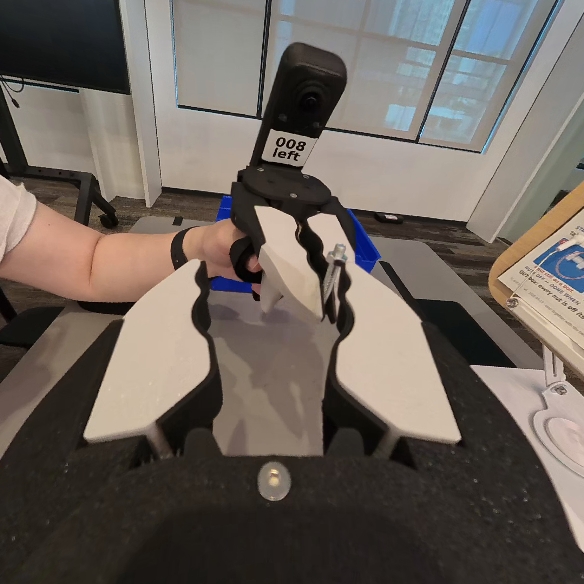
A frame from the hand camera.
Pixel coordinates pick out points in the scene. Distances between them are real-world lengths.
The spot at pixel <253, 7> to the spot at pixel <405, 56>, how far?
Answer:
roughly 1.29 meters
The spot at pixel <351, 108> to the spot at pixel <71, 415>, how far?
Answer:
roughly 3.08 meters
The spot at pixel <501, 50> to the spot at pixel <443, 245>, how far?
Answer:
roughly 1.66 meters
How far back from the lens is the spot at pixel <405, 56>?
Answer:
roughly 2.38 meters
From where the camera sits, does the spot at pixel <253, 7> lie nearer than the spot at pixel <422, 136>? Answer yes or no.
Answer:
yes
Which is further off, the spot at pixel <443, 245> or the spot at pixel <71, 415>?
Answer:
the spot at pixel <443, 245>
